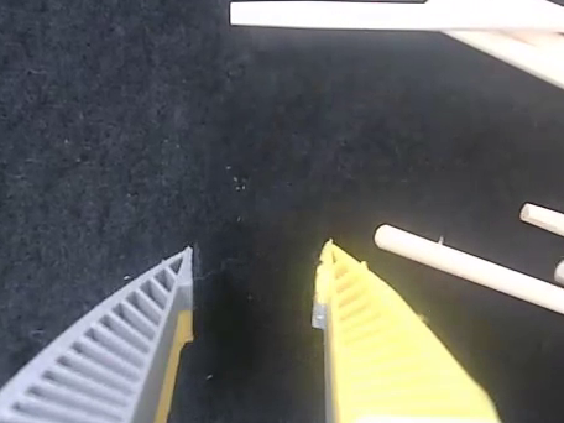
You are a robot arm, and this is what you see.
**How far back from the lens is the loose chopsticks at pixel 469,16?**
About 13.0 centimeters

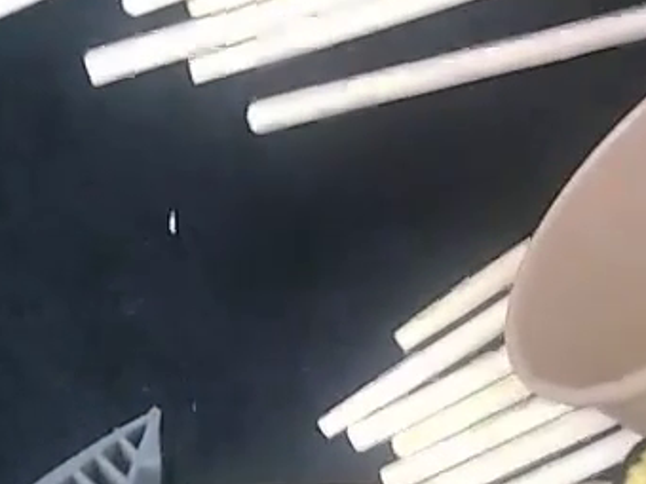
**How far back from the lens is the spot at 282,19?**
About 16.9 centimeters

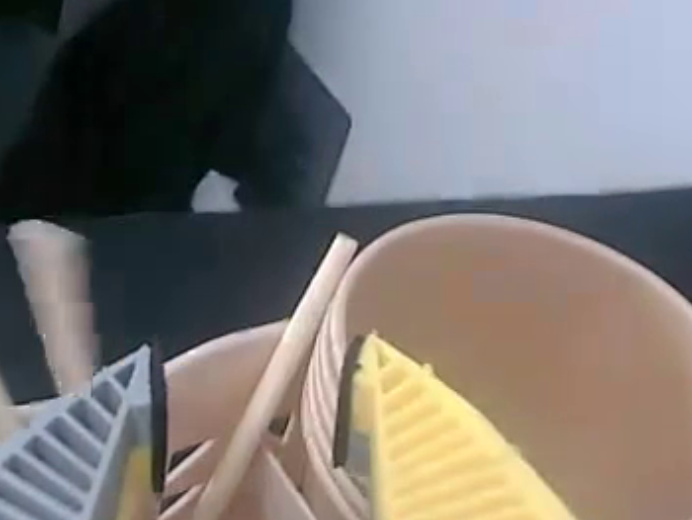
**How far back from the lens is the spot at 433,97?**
About 92.1 centimeters

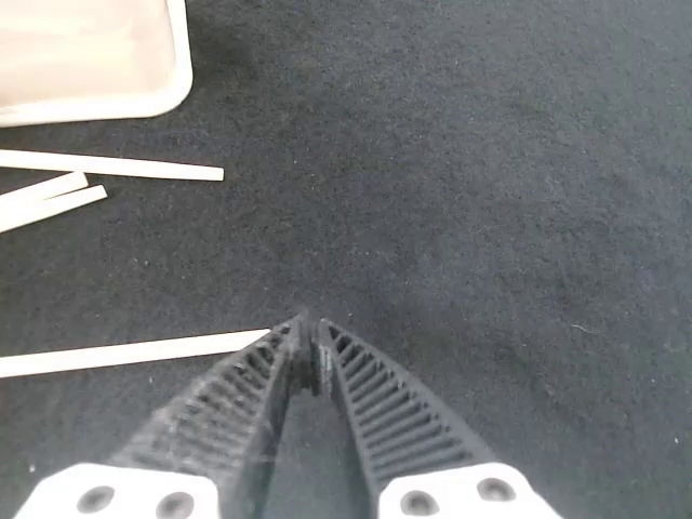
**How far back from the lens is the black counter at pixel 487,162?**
About 19.0 centimeters

